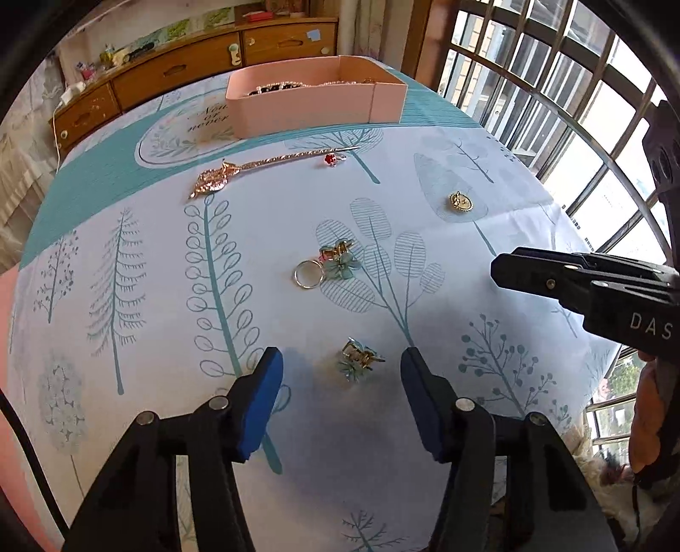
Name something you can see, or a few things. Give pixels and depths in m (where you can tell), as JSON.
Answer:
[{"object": "barred window", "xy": [553, 106]}, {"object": "gold hairpin", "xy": [212, 180], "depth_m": 0.179}, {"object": "teal flower earring", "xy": [359, 360], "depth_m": 0.130}, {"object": "pink box", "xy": [315, 102], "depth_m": 0.201}, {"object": "gold pendant", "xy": [460, 202], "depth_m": 0.182}, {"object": "red-stone ring", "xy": [332, 159]}]

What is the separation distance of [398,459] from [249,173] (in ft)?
0.730

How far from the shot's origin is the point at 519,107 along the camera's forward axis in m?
0.883

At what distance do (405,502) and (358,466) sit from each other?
3.5cm

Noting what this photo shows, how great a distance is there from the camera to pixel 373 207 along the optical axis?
0.179 metres

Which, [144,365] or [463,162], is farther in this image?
[463,162]

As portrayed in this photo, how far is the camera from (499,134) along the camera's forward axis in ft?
3.552

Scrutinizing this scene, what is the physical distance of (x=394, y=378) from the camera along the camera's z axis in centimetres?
12.9

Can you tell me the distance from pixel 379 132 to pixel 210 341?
0.785 ft

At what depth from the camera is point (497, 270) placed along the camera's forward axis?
5.01 inches

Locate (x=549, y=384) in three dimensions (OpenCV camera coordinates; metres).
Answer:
(0.143, 0.065, 0.125)

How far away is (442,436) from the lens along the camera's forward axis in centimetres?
6.1

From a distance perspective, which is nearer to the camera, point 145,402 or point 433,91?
point 145,402

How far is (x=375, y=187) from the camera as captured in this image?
7.44 inches

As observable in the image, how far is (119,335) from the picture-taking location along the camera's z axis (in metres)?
0.125

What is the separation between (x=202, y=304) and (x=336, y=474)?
0.120 metres

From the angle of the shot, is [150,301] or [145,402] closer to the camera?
[145,402]

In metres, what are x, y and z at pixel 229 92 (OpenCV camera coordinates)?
(-0.111, -0.199, 0.193)
